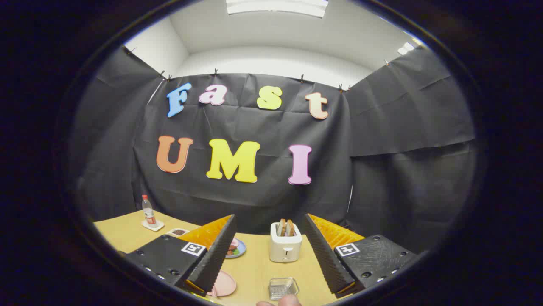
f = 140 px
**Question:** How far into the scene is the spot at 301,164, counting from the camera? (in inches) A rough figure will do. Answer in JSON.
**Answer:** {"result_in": 35}

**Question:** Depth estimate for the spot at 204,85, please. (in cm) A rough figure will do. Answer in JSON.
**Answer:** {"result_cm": 91}

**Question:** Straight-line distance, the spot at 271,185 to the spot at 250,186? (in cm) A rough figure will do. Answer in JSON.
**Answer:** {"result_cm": 14}

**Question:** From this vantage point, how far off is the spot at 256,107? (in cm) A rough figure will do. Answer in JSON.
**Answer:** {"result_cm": 94}

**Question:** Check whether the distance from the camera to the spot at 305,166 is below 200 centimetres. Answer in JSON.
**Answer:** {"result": true}

